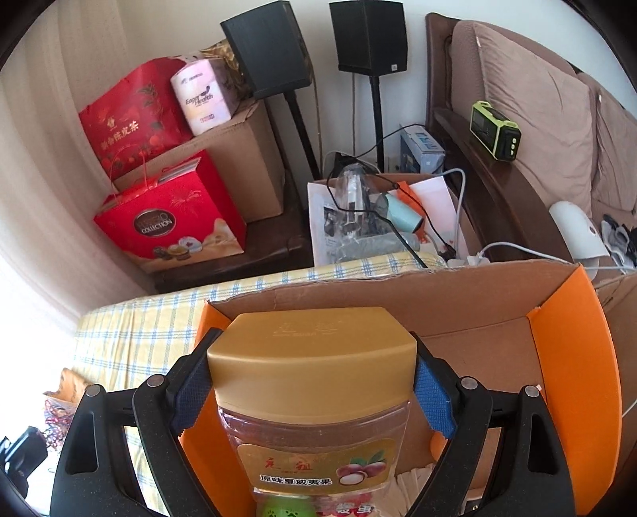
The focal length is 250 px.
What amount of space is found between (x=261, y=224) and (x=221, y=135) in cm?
24.9

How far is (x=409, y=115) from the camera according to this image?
0.69m

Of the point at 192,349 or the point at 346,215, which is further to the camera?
the point at 346,215

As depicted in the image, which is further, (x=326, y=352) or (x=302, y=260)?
(x=302, y=260)

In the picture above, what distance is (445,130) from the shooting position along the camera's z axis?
0.53m

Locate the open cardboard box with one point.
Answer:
(565, 358)

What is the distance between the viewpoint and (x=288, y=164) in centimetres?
78.6

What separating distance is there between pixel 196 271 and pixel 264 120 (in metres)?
0.42

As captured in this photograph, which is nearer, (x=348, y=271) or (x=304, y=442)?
(x=304, y=442)

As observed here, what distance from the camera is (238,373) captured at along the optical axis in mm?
83

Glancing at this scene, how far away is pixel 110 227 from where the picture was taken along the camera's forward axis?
1.411 feet

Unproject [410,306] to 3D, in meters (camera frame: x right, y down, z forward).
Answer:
(0.069, 0.030, 0.161)

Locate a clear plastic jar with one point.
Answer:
(315, 434)

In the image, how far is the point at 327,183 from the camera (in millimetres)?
536

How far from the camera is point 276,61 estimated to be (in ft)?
1.25

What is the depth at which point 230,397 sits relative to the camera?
0.279ft

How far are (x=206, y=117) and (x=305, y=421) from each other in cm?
55.4

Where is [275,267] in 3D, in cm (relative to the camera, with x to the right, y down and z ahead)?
(-8.3, 0.8, 55.3)

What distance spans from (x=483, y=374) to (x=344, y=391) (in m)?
0.17
